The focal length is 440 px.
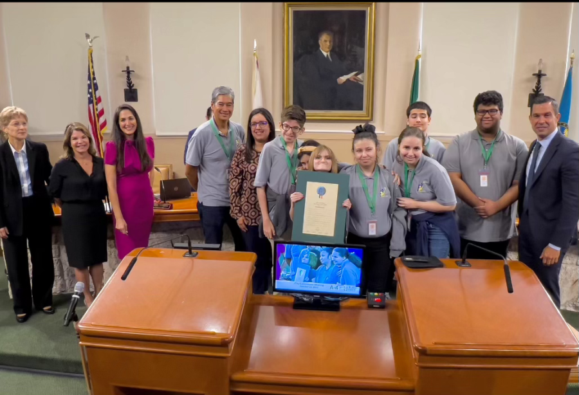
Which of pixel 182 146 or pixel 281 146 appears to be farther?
pixel 182 146

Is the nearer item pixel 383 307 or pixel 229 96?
pixel 383 307

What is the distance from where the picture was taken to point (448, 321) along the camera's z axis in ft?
4.61

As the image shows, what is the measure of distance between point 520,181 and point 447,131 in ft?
10.7

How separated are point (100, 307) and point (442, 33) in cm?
528

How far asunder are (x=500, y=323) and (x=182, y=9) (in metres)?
5.32

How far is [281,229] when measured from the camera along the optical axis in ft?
8.80

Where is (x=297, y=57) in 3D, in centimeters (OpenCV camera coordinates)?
(10, -179, 561)

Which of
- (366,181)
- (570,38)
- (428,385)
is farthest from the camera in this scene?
(570,38)

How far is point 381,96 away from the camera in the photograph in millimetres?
5688

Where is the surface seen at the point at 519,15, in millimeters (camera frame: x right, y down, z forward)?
(2756, -2178, 5270)

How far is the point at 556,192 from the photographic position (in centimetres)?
238

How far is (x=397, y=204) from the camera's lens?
98.9 inches

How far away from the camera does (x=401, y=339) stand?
1590 mm

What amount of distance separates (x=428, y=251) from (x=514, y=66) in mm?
3948

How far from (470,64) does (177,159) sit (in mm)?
3970

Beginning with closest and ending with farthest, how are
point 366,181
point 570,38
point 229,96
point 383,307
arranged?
point 383,307, point 366,181, point 229,96, point 570,38

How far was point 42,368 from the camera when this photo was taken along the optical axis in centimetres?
287

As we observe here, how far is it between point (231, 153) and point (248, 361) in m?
1.84

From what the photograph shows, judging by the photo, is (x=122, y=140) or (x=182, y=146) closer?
(x=122, y=140)

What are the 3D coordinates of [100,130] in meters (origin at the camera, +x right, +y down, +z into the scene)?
(-2.32, -0.83, 5.41)

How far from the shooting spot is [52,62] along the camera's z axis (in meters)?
5.53

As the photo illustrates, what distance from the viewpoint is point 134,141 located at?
3.06 metres
